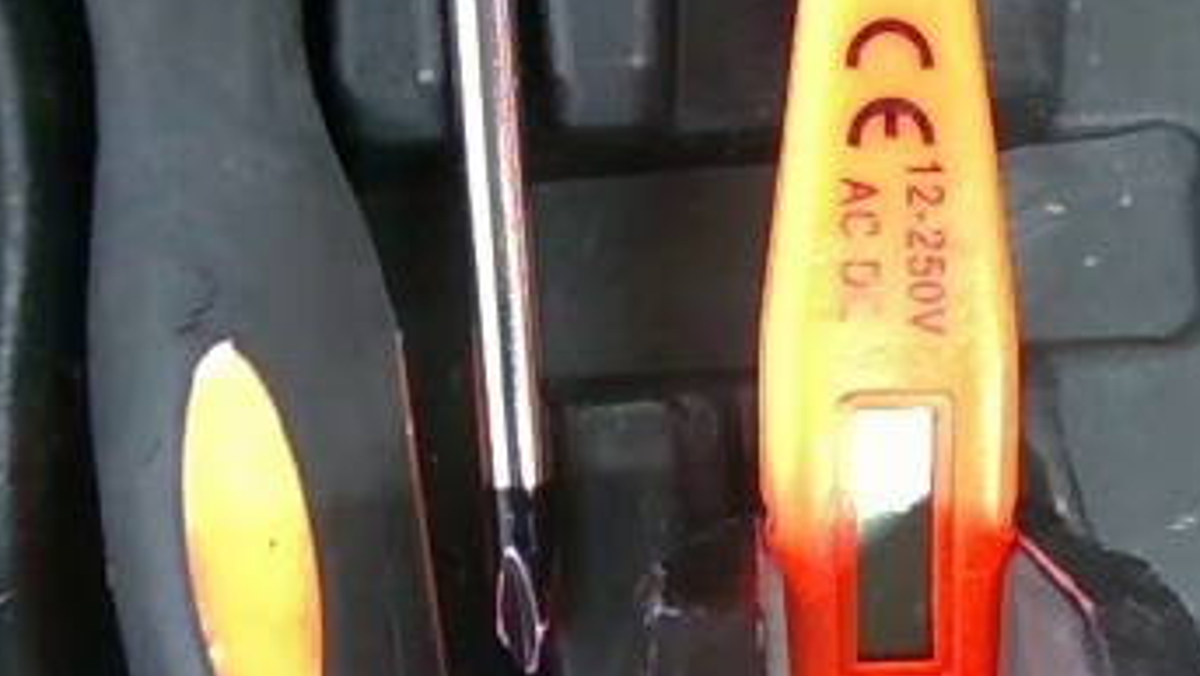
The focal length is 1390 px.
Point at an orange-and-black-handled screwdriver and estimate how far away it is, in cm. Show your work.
Pixel: (250, 383)
Edge pixels: (91, 305), (375, 267)
Apparent span = √((375 − 91)² + (305 − 267)²) = 287 px
Actual span ≈ 2.1 cm
Depth = focal length × actual span / apparent span = 1390 × 2.1 / 287 = 10.2 cm
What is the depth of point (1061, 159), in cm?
12.3
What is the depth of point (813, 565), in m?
0.096
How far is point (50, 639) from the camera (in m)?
0.107
